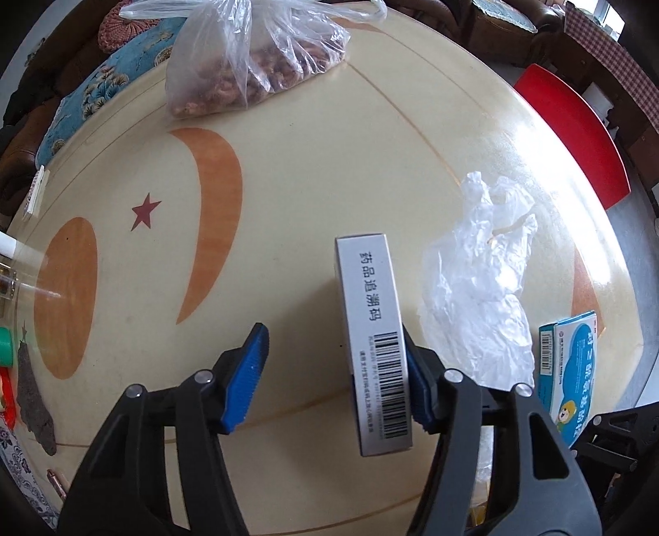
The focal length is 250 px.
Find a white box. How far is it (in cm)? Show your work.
Pixel: (373, 342)
Opposite edges: (347, 348), (404, 341)
Apparent size = √((404 − 347)² + (348 − 341)²) = 57 px
True size ≈ 2.0 cm
Distance from the camera = focal length × true size ÷ apparent size = 250 × 2.0 ÷ 57 = 8.8 cm
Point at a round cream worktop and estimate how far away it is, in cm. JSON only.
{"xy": [313, 173], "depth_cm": 17.5}
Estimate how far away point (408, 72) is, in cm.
21.0
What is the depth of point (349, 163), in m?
0.175
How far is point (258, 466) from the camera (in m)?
0.122
